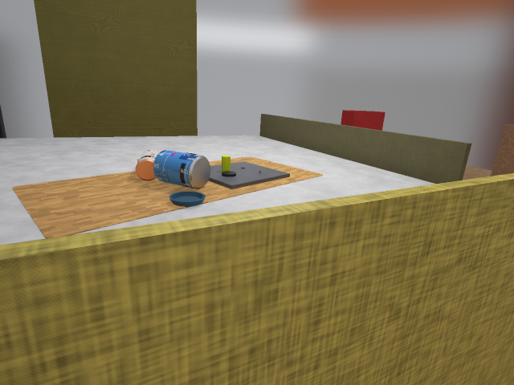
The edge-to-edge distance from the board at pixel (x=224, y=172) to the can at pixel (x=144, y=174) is 2.6 inches.
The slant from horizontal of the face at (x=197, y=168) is 89°.
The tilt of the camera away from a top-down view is 73°.
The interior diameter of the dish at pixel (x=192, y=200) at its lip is 2.3 inches.
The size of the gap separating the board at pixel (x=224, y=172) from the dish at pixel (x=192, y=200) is 3.5 inches.
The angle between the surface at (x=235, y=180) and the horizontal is 3°.
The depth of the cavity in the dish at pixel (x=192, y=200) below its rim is 0.3 inches.
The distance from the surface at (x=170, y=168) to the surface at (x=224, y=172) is 5.9 inches.
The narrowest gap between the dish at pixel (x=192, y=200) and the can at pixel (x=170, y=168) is 1.1 inches.
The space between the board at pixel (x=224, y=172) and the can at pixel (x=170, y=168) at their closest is 1.0 inches.
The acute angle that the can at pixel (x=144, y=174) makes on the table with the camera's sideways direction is 76°.
